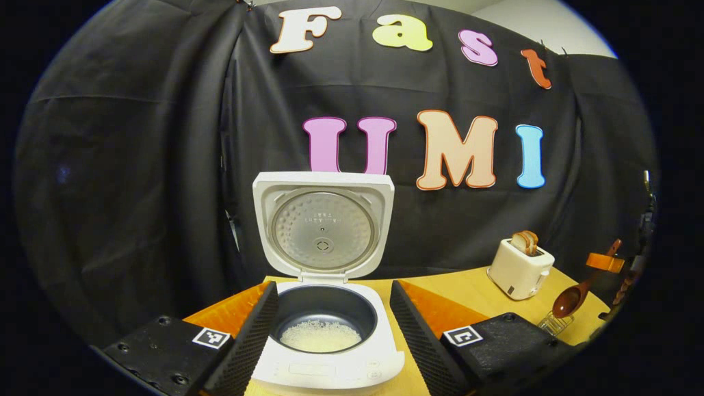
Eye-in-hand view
Which is nearer in depth, the point at [310, 318] or the point at [320, 77]?
a) the point at [310, 318] b) the point at [320, 77]
a
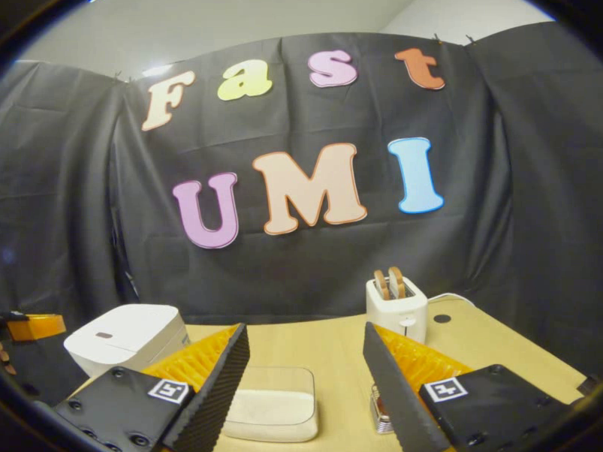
Which is nearer in depth, the point at [293, 348] or the point at [180, 296]?
a) the point at [293, 348] b) the point at [180, 296]
a
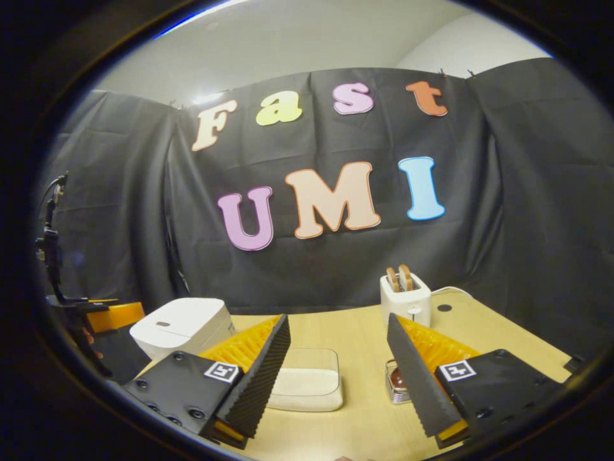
Which is nearer in depth, the point at [355, 214] or the point at [267, 325]?
a) the point at [355, 214] b) the point at [267, 325]
b
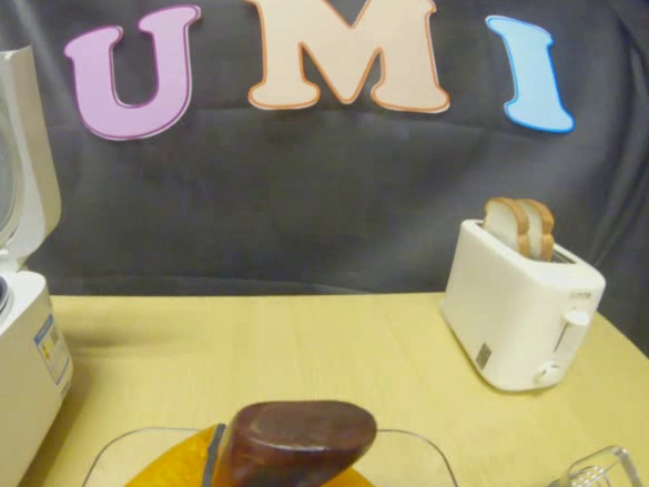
Which is nearer in depth, the point at [366, 423] or the point at [274, 272]?
a) the point at [366, 423] b) the point at [274, 272]
a
